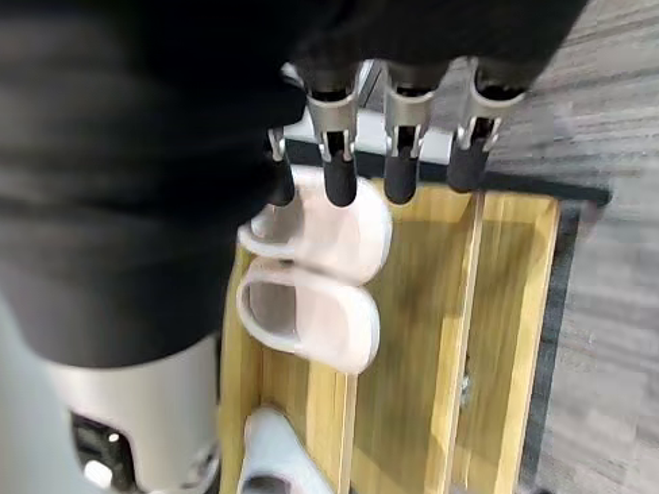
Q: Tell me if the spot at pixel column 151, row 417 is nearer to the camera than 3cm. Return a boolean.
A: false
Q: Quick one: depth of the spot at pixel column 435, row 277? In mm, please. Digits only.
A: 587
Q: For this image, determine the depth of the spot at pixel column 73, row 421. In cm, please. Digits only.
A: 6.6
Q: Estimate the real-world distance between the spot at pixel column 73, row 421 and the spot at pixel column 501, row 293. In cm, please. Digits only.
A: 72.6
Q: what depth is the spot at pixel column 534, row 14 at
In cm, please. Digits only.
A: 6.8
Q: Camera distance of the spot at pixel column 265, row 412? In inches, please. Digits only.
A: 23.0
